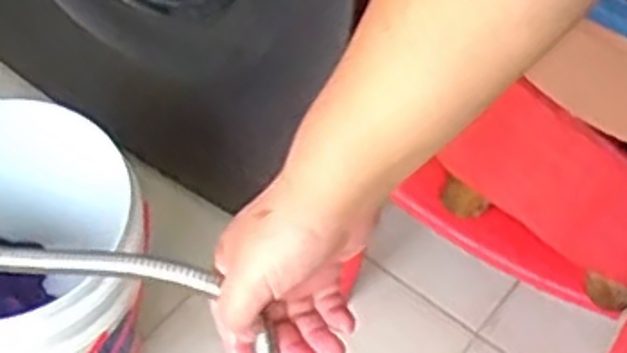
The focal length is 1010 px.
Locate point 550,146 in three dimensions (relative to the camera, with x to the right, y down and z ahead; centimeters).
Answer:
(18.7, -2.4, 81.0)

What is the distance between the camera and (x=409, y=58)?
17.69 inches

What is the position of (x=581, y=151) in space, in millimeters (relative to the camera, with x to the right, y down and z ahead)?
(207, -20, 797)

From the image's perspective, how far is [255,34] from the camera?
1.035m

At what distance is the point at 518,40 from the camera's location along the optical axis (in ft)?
1.441

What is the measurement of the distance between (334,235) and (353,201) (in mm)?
22

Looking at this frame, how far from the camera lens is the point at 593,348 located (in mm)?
1238

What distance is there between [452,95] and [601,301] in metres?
0.582

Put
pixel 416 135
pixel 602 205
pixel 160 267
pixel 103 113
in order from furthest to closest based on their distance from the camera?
1. pixel 103 113
2. pixel 602 205
3. pixel 160 267
4. pixel 416 135

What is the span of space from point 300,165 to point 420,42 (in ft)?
0.307

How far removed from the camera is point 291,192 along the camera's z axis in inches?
19.71

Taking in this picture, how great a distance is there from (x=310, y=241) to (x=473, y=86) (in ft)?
0.368

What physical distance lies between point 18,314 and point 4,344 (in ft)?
0.146

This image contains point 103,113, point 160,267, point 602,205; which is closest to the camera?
point 160,267

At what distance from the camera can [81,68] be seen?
127.2 centimetres

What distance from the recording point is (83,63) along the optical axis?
4.162ft

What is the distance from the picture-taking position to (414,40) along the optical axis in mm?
443

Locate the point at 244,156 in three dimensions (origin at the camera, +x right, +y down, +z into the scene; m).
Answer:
(-0.077, -0.022, 1.122)

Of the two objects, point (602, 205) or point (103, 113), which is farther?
point (103, 113)

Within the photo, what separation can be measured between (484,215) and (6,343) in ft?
1.554

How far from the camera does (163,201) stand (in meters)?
1.290

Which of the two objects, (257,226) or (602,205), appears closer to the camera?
(257,226)
